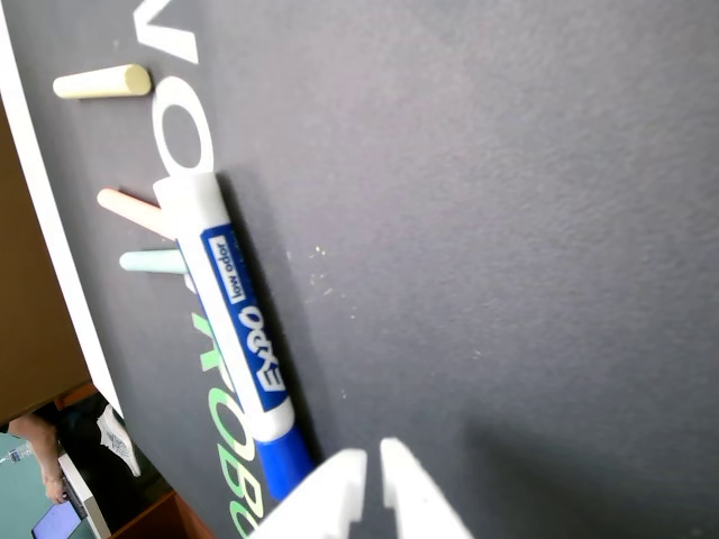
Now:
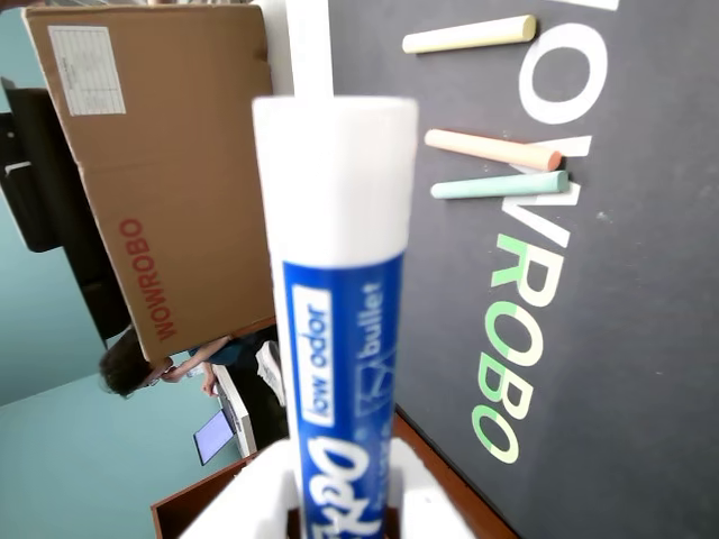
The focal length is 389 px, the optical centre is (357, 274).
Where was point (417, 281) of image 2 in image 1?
[152, 360]
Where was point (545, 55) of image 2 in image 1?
[165, 113]
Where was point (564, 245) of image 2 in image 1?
hidden
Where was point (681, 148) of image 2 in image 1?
[284, 230]
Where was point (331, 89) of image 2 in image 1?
[35, 134]
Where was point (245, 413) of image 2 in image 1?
[89, 495]
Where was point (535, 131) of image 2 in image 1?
hidden
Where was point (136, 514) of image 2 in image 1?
out of view
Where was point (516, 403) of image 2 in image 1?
[254, 500]
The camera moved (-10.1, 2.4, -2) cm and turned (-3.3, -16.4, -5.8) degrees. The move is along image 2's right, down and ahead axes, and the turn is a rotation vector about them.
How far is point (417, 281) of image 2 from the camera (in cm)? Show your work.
Match in image 1: (152, 360)
Lens distortion: small
With the camera's turn undone = (152, 360) rotated by (3.3, 16.4, 5.8) degrees = (274, 316)
Disparity in x = 274 - 417 = -143 px
Pixels from centre = 274 - 357 = -83 px
Depth = (focal length * move right - pixels from centre * move ahead) / disparity = (389 * (-10.1) - (-83) * (-2)) / (-143) = (-3928.9 - 166) / (-143) = -4094.9 / (-143) = 28.6 cm
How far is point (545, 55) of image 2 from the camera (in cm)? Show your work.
Match in image 1: (165, 113)
Lens distortion: small
With the camera's turn undone = (165, 113) rotated by (3.3, 16.4, 5.8) degrees = (303, 89)
Disparity in x = 303 - 545 = -242 px
Pixels from centre = 303 - 357 = -54 px
Depth = (focal length * move right - pixels from centre * move ahead) / disparity = (389 * (-10.1) - (-54) * (-2)) / (-242) = (-3928.9 - 108) / (-242) = -4036.9 / (-242) = 16.7 cm
